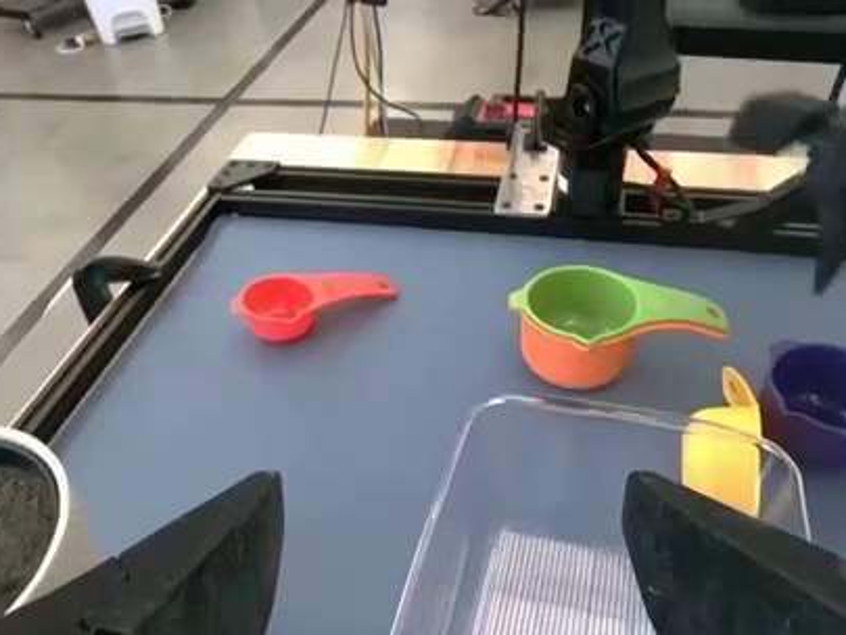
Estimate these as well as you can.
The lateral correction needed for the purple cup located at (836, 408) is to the right.
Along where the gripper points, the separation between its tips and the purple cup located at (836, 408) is 305 millimetres.
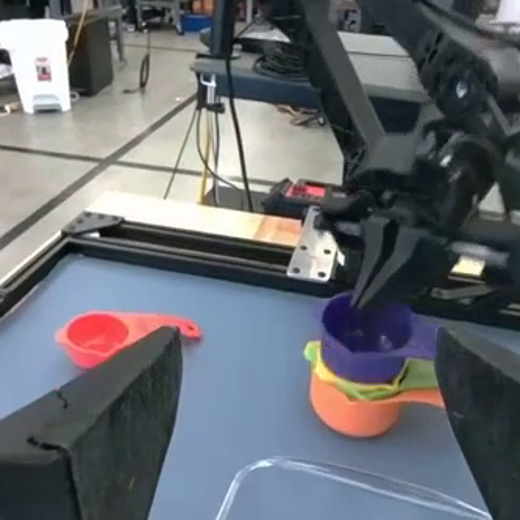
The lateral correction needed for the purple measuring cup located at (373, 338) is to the right.
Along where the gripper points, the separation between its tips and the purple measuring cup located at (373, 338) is 276 millimetres.
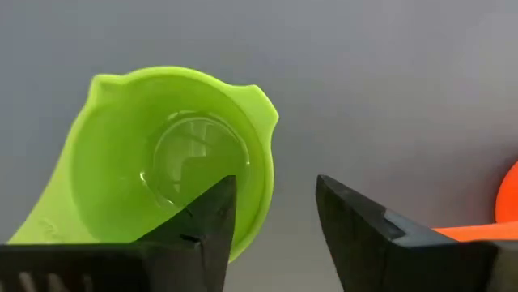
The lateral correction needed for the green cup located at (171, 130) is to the left.
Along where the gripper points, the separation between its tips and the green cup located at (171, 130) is 37 millimetres.
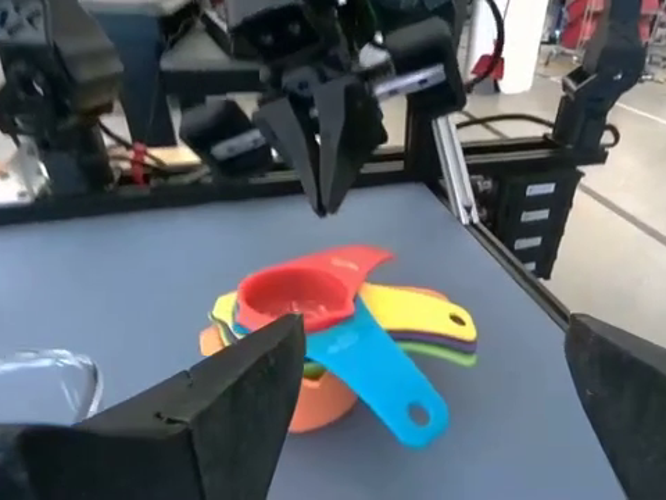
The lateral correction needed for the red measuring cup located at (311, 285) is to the left.
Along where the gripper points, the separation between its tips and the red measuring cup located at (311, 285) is 139 millimetres.
